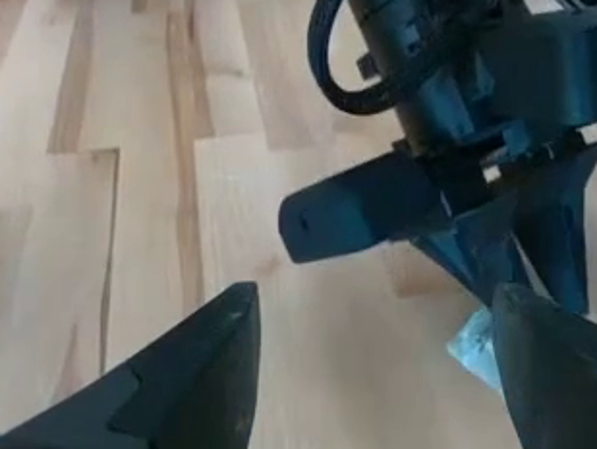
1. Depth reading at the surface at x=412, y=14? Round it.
0.23 metres.
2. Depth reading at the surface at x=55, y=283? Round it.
0.30 metres.
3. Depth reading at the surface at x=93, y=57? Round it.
0.46 metres.
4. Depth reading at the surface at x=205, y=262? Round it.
0.31 metres.
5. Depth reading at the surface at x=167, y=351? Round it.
0.08 metres.
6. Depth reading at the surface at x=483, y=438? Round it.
0.24 metres.
